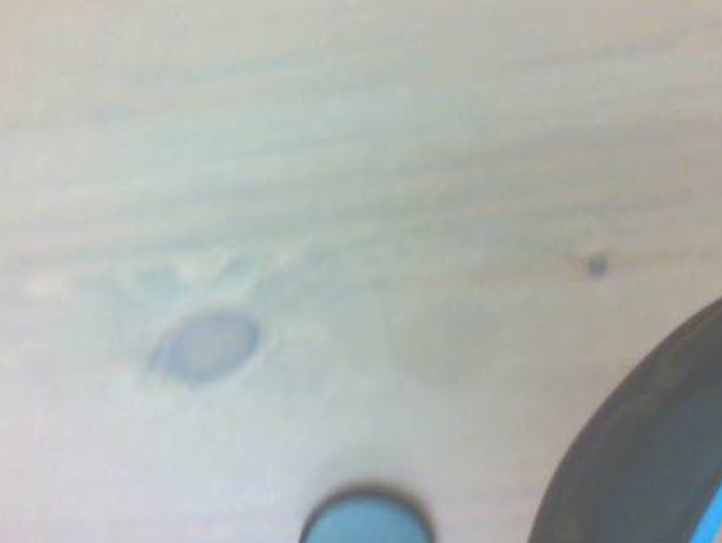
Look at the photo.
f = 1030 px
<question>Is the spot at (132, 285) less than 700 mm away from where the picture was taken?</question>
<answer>yes</answer>
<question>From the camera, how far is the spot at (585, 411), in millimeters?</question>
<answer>about 298 mm</answer>
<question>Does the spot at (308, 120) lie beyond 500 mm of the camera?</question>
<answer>no</answer>
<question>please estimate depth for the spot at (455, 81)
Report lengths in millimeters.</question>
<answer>about 294 mm</answer>
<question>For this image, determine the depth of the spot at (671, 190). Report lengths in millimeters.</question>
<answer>about 296 mm</answer>
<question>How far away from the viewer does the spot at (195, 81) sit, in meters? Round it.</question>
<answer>about 0.29 m</answer>
